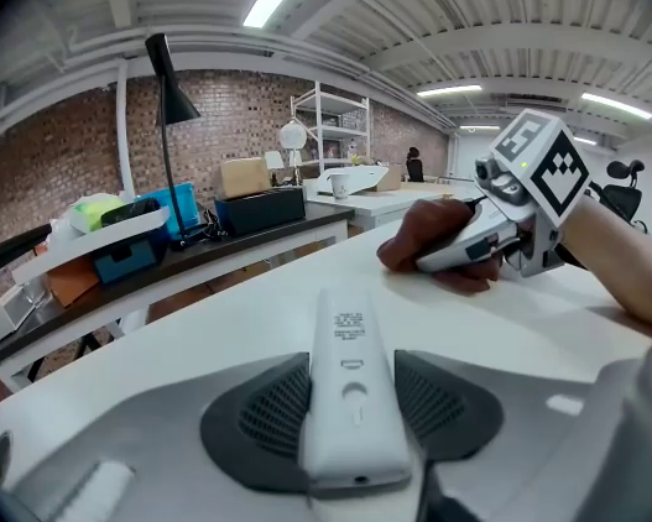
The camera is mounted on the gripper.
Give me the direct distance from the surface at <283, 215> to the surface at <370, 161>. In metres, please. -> 0.757 m
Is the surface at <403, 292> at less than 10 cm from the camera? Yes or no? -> no
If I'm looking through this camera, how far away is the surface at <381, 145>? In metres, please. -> 3.546 m
